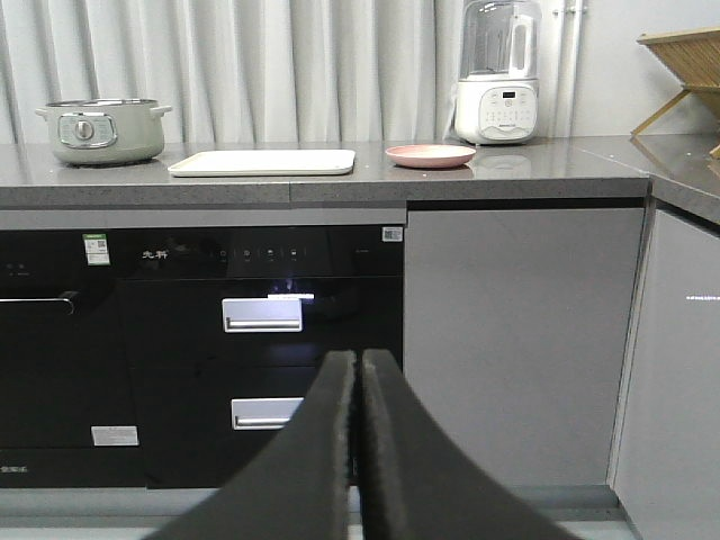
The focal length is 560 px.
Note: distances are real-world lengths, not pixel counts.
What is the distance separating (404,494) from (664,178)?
1111 mm

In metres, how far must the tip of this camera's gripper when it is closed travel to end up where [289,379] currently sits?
1.115

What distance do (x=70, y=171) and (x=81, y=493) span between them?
2.452 feet

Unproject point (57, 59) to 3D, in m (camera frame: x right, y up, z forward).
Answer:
(-0.857, 0.555, 1.612)

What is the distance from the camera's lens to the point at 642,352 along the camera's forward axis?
1.123 m

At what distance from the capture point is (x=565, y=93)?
160.3 cm

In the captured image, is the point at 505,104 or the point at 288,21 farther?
the point at 288,21

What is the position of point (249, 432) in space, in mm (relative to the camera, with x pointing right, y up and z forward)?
(-242, -403, 1251)

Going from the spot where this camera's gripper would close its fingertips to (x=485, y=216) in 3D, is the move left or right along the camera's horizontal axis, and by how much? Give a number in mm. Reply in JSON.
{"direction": "right", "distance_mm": 245}

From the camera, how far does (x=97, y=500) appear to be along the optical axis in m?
1.326

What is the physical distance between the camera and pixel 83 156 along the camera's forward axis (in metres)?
1.225

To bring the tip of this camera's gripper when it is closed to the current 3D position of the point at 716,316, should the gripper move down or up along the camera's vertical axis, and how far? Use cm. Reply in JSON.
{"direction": "down", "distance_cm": 7.1}

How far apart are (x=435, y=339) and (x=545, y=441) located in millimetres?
365

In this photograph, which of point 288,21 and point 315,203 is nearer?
point 315,203

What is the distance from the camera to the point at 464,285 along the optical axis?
1122 millimetres

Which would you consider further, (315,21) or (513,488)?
(315,21)

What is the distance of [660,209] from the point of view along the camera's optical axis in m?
1.039

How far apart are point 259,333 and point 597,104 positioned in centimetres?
117.8

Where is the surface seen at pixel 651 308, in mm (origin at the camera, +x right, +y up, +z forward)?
(565, -108, 1078)

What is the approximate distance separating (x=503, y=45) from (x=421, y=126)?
1.078 feet

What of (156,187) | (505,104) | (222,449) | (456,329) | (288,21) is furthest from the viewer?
(288,21)

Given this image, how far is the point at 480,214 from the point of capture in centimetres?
106.6

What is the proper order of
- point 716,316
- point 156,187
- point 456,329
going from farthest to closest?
point 456,329 > point 156,187 > point 716,316

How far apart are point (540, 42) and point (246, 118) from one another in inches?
34.06

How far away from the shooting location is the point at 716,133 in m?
1.625

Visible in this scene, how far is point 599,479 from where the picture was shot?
1294 mm

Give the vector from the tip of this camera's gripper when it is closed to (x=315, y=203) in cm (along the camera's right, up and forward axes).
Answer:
(-8.1, 12.6, 95.8)
